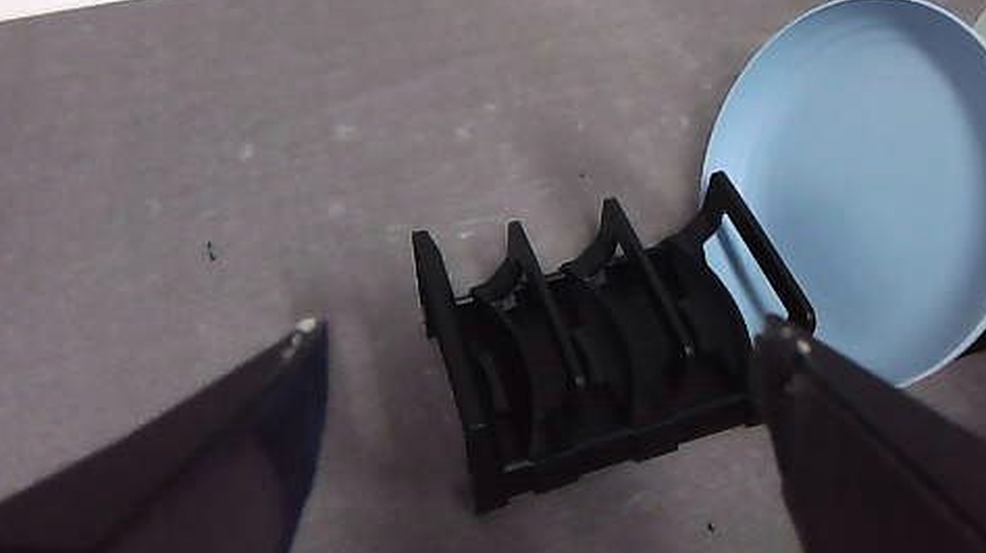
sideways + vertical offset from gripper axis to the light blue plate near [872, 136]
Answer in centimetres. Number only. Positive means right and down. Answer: [17.3, 9.2]
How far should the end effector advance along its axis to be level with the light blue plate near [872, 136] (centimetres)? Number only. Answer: 35.8
